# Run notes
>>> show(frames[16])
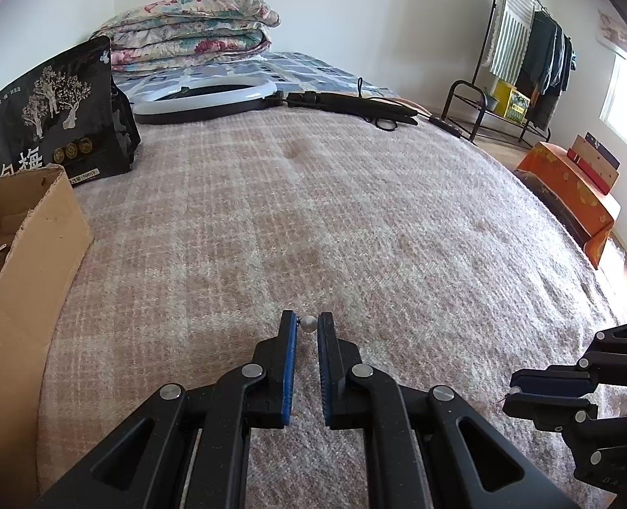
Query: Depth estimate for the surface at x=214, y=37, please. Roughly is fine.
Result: 68 centimeters
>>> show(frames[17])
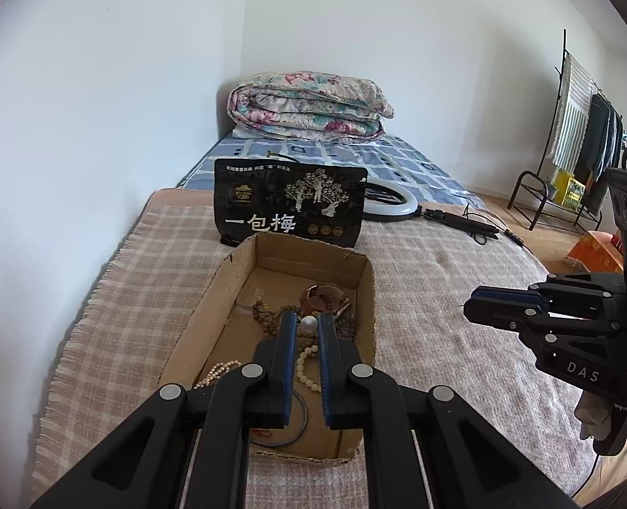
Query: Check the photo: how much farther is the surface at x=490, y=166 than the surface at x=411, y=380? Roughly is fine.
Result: 146 centimeters
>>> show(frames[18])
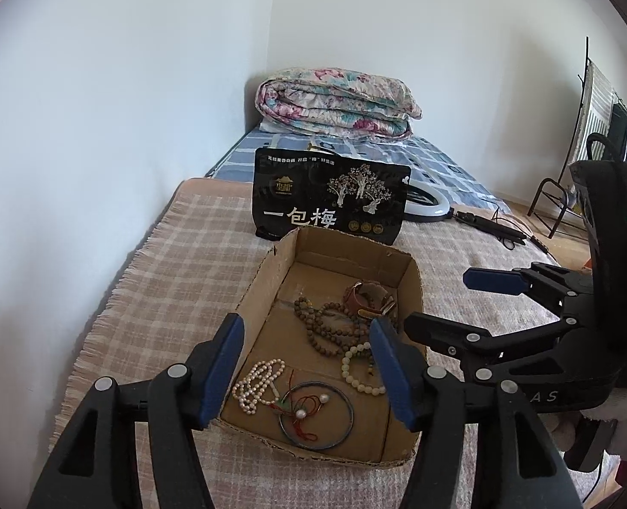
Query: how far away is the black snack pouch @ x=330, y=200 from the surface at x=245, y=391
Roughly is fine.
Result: 29 centimeters
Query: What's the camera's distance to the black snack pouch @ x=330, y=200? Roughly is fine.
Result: 39 centimeters
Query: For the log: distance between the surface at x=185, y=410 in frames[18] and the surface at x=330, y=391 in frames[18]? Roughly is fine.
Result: 20 centimeters
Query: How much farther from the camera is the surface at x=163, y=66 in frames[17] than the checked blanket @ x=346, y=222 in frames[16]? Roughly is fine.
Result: 24 centimeters
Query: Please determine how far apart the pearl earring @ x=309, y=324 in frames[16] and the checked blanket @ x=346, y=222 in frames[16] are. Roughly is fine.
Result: 9 centimeters
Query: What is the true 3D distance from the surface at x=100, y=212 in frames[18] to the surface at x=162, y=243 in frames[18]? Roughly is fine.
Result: 12 centimeters
